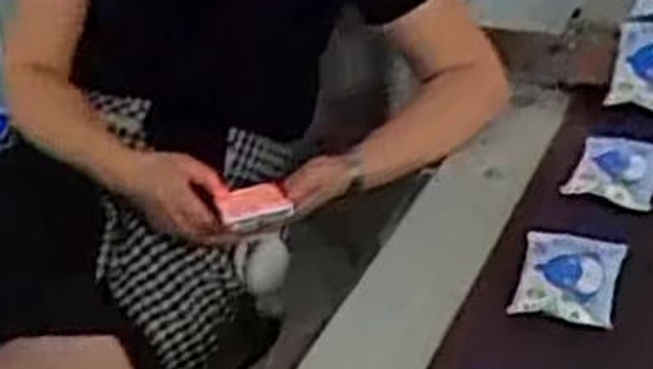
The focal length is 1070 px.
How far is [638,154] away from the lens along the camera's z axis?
1.186m

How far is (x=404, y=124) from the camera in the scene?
1.204 meters

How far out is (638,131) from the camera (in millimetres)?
1242

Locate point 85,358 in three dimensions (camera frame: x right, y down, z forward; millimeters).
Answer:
(-231, 166, 1005)

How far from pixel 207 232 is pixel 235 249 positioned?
0.146 ft

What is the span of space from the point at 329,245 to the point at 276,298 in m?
0.093

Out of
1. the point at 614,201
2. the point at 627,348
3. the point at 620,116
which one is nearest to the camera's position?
the point at 627,348

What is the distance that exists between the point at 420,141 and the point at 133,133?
336mm

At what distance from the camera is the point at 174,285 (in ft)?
3.937

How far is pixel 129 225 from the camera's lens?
47.16 inches

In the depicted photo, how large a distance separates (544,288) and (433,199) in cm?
17.4

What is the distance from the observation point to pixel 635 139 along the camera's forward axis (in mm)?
1218

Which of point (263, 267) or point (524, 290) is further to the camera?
point (263, 267)

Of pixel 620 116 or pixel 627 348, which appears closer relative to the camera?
pixel 627 348

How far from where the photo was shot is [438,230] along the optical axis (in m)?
1.089

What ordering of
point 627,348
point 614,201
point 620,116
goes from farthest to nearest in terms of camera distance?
point 620,116 > point 614,201 > point 627,348

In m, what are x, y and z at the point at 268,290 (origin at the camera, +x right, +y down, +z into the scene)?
(-0.069, 0.126, 1.276)

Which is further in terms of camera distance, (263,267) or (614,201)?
(263,267)

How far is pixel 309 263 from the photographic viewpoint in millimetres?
1296

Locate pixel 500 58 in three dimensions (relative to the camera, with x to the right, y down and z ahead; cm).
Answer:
(19.9, -14.5, 129.8)

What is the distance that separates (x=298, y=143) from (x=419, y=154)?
200 millimetres

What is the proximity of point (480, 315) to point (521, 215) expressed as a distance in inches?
5.68

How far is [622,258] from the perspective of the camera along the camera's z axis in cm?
101.9
